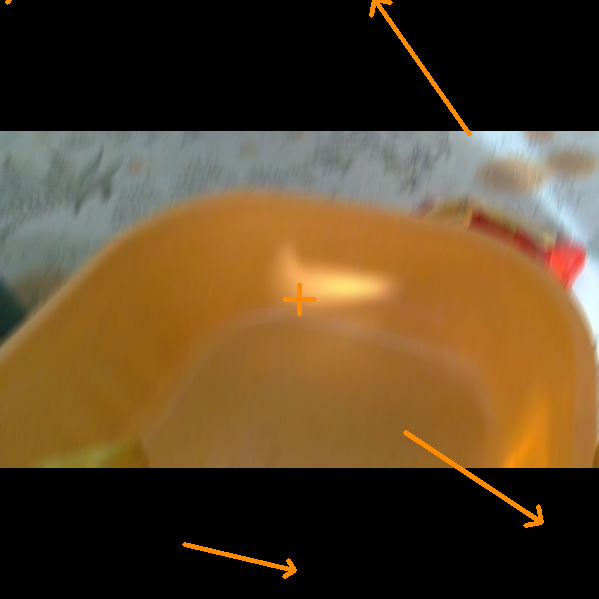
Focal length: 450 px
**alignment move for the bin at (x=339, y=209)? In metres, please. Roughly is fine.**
0.01 m to the left; 0.03 m up

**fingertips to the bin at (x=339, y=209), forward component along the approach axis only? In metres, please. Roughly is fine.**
0.09 m

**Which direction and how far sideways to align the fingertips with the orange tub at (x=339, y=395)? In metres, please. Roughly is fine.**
0.01 m to the left

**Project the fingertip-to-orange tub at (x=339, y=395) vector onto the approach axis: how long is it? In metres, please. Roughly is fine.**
0.08 m

